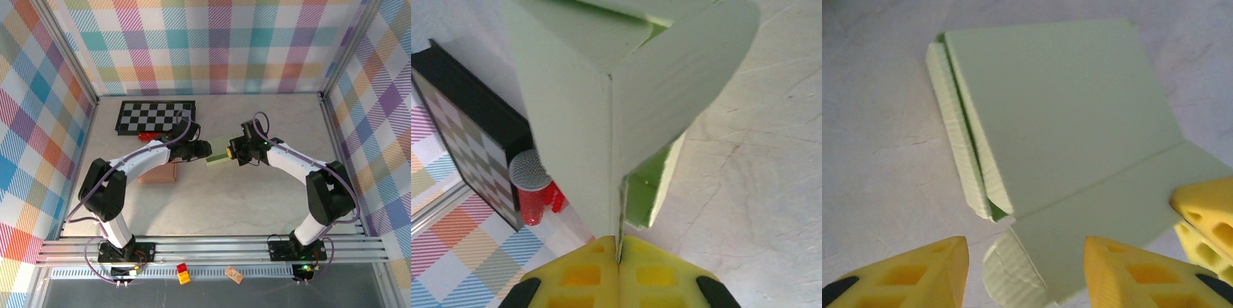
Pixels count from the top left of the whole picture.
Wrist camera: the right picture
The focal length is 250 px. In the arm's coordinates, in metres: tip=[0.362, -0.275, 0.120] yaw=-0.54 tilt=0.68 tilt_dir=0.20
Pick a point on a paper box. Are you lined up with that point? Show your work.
Paper box: pixel (1060, 108)
Spot straight below the gripper: (953, 203)
Error right in the picture ≈ 0.045 m
Error up in the picture ≈ 0.061 m
Picture right, in the arm's axes = (cos(yaw), sin(yaw)) = (cos(-0.54), sin(-0.54)) = (0.858, -0.514)
Picture up, in the arm's axes = (-sin(yaw), cos(yaw)) = (0.514, 0.858)
Move = error right × picture right + error up × picture up = 0.045 × (0.858, -0.514) + 0.061 × (0.514, 0.858) = (0.070, 0.029) m
Goal = tip + move = (0.362, -0.275) + (0.070, 0.029) = (0.432, -0.246) m
Distance to move = √(0.070² + 0.029²) = 0.076 m
Lined up (within 0.02 m)? 0.076 ≥ 0.02, so no
